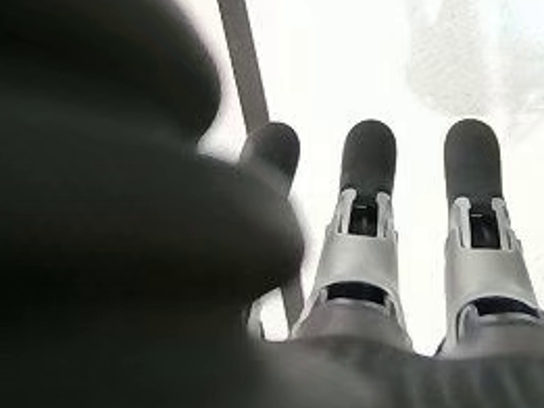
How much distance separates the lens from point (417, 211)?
2.107 ft

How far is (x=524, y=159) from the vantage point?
573 millimetres

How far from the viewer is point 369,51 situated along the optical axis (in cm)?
58.8

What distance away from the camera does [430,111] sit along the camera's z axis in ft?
1.941

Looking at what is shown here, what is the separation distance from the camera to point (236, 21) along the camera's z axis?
605 mm

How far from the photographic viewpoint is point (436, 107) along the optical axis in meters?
0.587

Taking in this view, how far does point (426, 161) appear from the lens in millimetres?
615

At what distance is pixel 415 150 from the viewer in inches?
24.20
